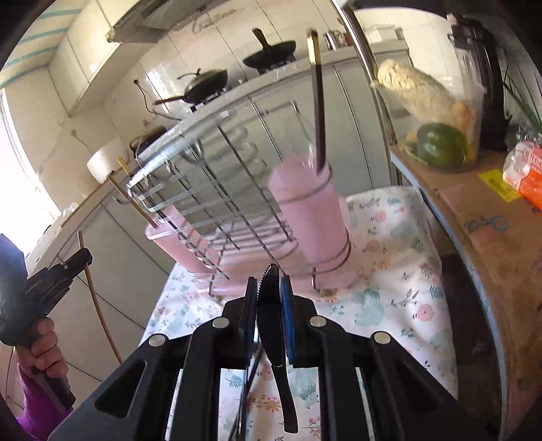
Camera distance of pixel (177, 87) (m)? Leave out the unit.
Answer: 1.165
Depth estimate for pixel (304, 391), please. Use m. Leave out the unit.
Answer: 0.177
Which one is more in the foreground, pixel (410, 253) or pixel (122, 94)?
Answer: pixel (410, 253)
